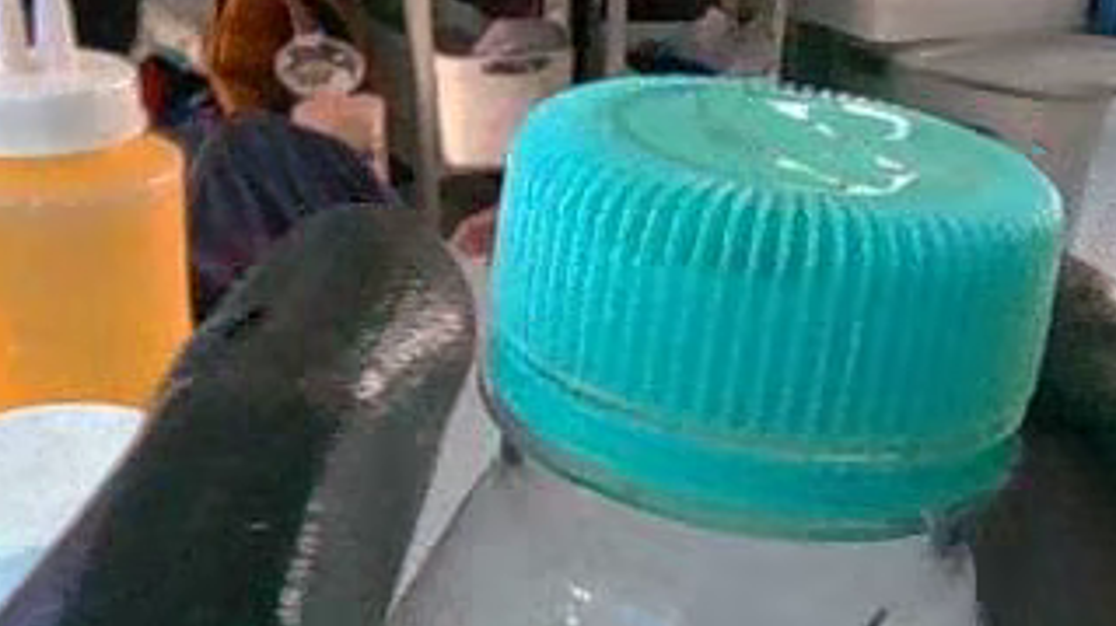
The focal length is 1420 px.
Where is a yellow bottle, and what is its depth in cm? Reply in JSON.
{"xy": [43, 204], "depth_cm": 27.0}
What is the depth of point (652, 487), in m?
0.07
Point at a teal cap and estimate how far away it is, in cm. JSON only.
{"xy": [774, 299], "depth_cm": 6.7}
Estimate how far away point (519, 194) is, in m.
0.08
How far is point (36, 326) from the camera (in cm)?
27.0
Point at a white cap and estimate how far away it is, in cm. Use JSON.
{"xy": [19, 99], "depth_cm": 27.6}
